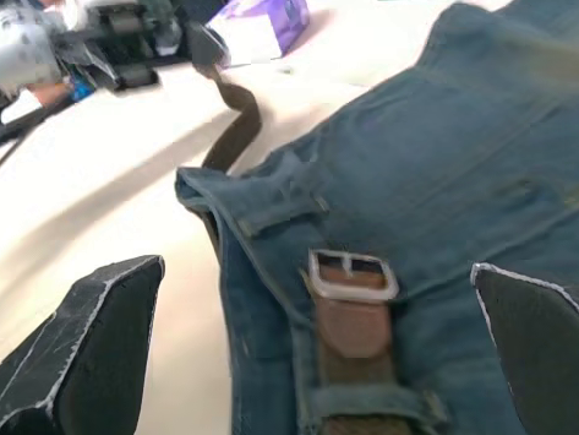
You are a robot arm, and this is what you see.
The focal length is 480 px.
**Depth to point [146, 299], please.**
Approximately 94 mm

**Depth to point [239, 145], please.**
Approximately 439 mm

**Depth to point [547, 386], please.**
Approximately 80 mm

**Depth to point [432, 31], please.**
Approximately 460 mm

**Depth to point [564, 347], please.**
Approximately 76 mm

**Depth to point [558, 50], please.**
Approximately 362 mm

